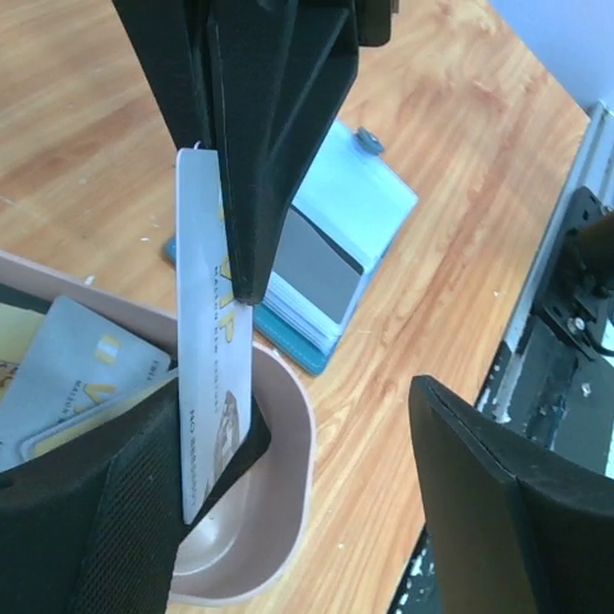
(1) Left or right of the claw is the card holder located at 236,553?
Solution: left
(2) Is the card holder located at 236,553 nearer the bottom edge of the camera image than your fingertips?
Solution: yes
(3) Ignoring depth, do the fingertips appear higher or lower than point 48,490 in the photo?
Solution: higher
